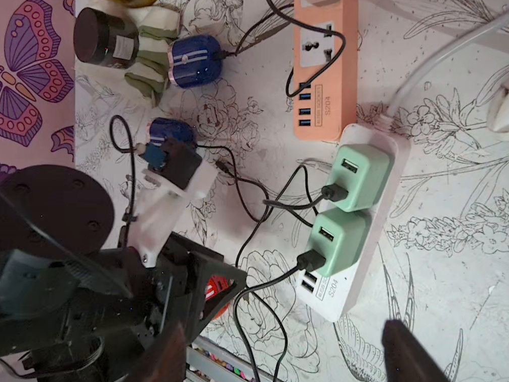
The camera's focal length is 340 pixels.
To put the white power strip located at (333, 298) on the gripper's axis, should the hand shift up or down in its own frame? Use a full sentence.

For pointing at the white power strip located at (333, 298), the required vertical shift in gripper coordinates is down.

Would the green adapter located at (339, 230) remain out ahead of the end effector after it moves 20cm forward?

No

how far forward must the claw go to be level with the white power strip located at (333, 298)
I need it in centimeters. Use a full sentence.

Counting only the direction the gripper points, the white power strip located at (333, 298) is ahead of the jaw tips by 14.6cm.

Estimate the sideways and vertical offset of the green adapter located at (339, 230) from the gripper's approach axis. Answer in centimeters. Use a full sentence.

The alignment correction needed for the green adapter located at (339, 230) in the gripper's frame is 3.8cm right and 6.7cm down.

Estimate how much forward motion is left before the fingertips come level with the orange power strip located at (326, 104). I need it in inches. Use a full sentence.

The along-axis distance from the fingertips to the orange power strip located at (326, 104) works out to 8.5in.

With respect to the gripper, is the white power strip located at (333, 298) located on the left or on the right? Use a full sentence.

From the hand's current position, the white power strip located at (333, 298) is to the right.

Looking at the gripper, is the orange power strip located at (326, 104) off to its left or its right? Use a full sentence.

For alignment with the orange power strip located at (326, 104), the direction of travel is right.

